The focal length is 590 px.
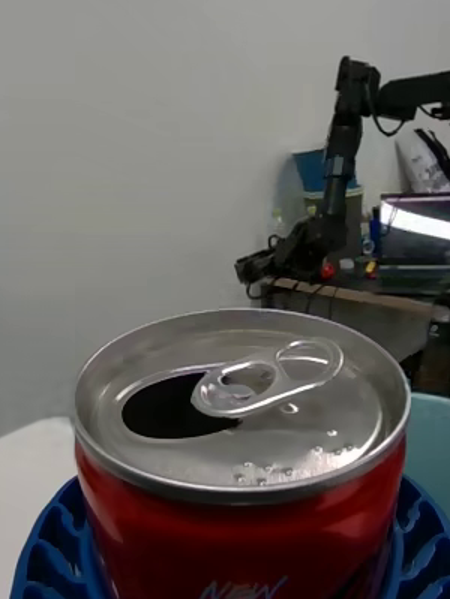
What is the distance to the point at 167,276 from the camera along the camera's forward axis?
1.645 metres

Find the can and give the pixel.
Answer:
(243, 484)

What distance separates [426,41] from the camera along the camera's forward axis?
2394 mm

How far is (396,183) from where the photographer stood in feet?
8.174

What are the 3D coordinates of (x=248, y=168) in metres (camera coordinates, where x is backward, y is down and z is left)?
(-1.796, -0.402, -0.072)

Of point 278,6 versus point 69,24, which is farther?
point 278,6

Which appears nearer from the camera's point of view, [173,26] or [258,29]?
[173,26]

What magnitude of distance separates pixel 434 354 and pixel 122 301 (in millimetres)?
931

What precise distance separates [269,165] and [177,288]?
51.2cm

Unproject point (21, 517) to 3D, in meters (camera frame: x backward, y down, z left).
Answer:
(-0.655, 0.239, 0.223)

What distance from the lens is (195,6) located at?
1555mm

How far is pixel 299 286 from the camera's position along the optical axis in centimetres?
178.6

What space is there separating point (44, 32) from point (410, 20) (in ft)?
5.267

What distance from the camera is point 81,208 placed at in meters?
1.423

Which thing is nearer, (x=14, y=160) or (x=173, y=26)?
(x=14, y=160)

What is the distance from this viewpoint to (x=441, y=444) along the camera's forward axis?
373mm

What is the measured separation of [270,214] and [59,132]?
0.775 metres

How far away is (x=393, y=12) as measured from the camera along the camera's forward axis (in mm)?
2195
